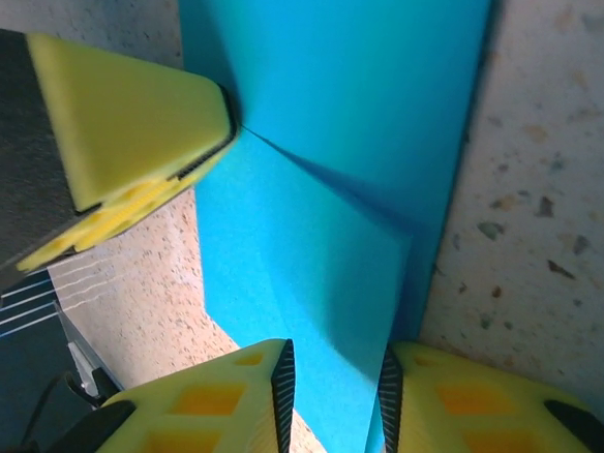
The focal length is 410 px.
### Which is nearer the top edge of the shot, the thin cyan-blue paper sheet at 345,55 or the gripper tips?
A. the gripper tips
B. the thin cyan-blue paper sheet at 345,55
B.

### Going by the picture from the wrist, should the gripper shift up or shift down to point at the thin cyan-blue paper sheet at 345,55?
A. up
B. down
A.

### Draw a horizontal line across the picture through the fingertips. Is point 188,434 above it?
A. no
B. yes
A.

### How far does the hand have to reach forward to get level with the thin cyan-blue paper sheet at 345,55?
0.015 metres.

